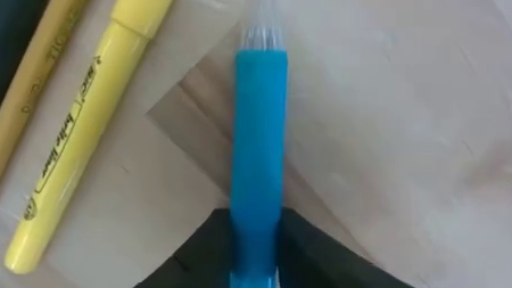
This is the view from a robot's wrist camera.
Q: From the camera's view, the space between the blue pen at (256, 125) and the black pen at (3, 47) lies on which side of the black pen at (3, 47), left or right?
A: Right.
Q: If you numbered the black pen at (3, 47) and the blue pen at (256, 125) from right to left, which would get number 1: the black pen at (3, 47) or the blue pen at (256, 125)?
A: The blue pen.
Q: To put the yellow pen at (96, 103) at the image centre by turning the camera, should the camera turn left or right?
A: Left.
